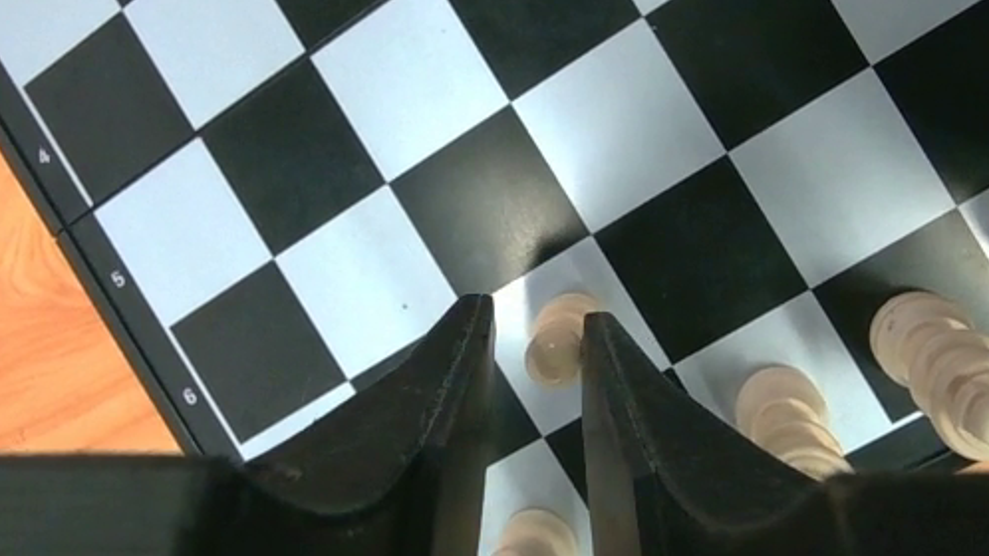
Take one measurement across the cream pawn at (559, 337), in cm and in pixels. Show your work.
Physical size ~ 1.9 cm
Edges: (544, 383), (574, 293)
Size in the image = sqrt((574 - 544)**2 + (383 - 293)**2) = 95 px
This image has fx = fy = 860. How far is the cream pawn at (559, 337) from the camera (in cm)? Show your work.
Distance from the camera = focal length * physical size / size in the image = 860 * 1.9 / 95 = 17.2 cm
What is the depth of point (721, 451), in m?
0.083
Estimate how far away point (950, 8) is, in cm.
15.9
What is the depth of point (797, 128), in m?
0.166
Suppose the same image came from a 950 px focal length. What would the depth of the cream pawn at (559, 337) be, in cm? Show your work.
Distance from the camera = focal length * physical size / size in the image = 950 * 1.9 / 95 = 19.0 cm
